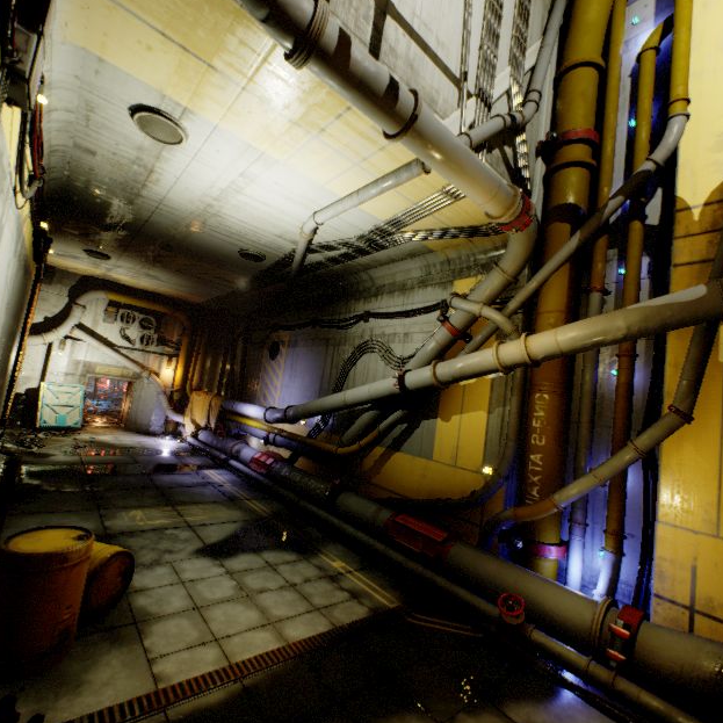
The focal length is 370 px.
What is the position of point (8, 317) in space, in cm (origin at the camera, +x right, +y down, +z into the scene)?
(-725, -91, 756)

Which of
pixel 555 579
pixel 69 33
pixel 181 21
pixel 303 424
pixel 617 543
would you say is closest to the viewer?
pixel 181 21

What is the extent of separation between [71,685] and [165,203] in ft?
29.5

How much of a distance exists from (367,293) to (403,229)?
142 inches

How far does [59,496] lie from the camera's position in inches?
334

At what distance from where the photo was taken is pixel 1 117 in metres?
3.63

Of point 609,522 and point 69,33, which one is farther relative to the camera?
point 609,522

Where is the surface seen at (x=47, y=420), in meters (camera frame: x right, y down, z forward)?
(-13.35, 2.50, 15.63)

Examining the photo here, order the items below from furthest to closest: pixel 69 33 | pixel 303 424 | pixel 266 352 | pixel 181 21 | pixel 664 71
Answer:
pixel 266 352, pixel 303 424, pixel 664 71, pixel 69 33, pixel 181 21

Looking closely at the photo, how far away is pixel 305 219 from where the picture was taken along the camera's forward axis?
8.76m

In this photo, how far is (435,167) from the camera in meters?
5.37

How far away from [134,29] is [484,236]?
262 inches

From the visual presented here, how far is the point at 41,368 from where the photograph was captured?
16.5 meters

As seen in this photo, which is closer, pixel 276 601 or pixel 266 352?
pixel 276 601

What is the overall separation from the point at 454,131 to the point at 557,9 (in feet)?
16.0

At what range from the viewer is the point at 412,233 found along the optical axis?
8.50 meters

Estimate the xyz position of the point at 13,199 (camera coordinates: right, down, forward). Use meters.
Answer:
(-4.89, -2.28, 5.18)

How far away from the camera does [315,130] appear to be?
5764mm

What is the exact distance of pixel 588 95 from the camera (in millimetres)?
7547

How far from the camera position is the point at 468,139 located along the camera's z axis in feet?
18.8

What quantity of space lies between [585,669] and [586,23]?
36.8 feet

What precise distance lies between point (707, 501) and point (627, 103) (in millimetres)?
7468

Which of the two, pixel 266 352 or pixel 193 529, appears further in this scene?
pixel 266 352
